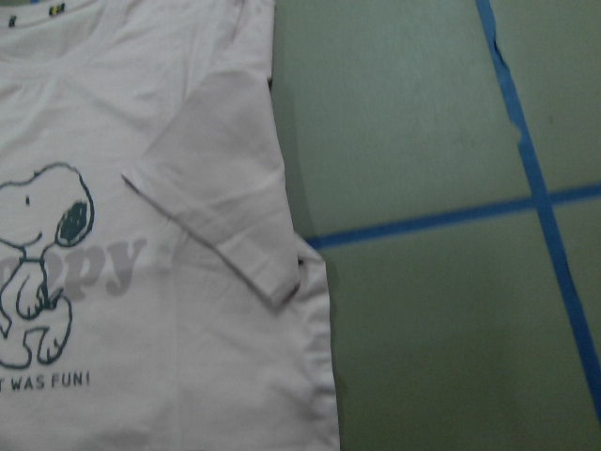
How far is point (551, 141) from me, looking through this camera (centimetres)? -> 27.3 cm
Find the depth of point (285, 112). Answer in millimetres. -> 317 mm
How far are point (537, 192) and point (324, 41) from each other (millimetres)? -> 182 mm
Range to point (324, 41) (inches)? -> 12.7 in
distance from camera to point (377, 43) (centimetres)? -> 31.4 cm
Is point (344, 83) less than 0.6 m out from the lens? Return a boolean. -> True
